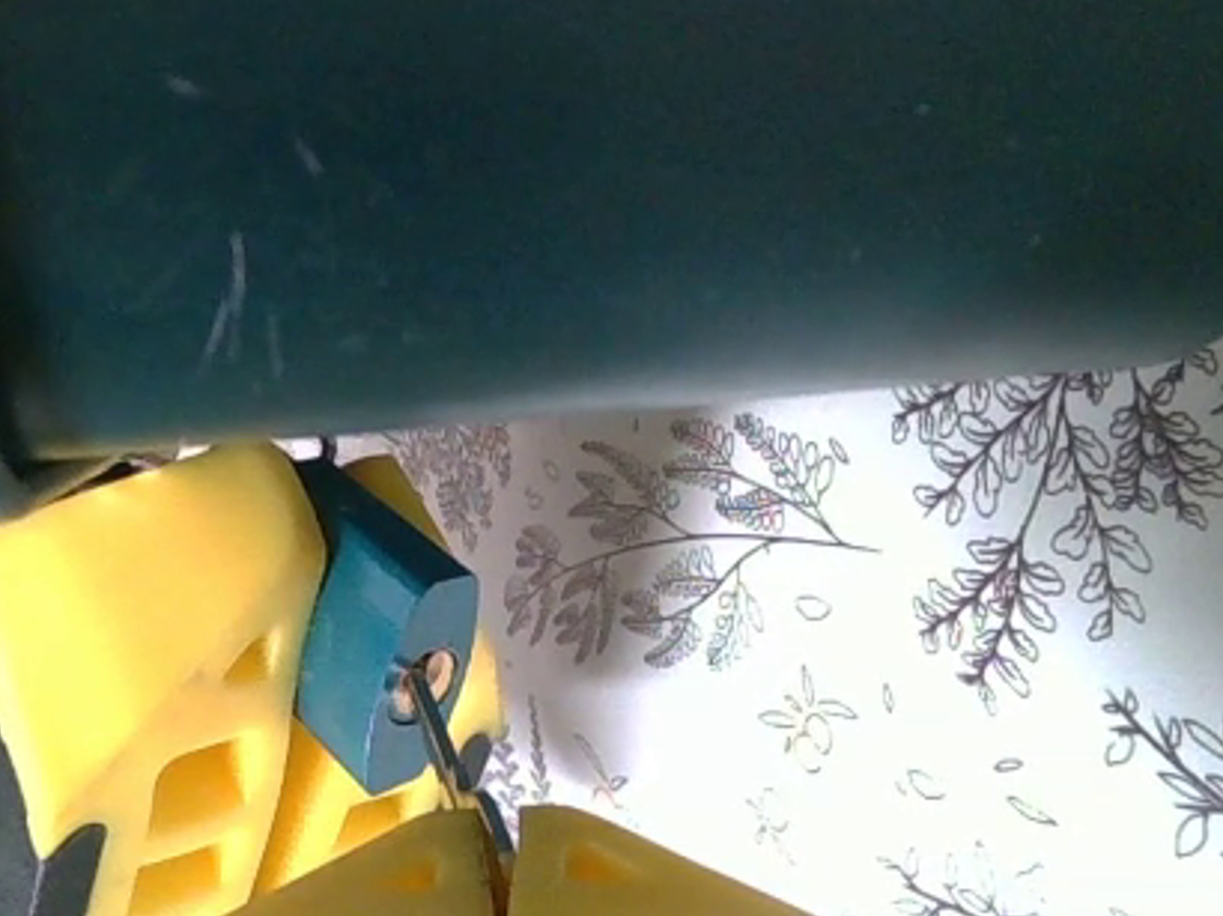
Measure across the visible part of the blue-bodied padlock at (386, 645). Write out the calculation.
Real size: about 2.7 cm
Opposite edges: (384, 792), (388, 508)
Size in pixels = sqrt((388 - 384)^2 + (792 - 508)^2) = 284 px
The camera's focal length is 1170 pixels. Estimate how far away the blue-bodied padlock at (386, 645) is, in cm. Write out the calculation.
Depth = focal length * real size / size in pixels = 1170 * 2.7 / 284 = 11.1 cm
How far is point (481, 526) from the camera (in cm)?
23.6
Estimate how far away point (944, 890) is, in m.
0.122
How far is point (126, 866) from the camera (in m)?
0.110
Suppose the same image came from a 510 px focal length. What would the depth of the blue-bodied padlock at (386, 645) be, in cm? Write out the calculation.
Depth = focal length * real size / size in pixels = 510 * 2.7 / 284 = 4.8 cm
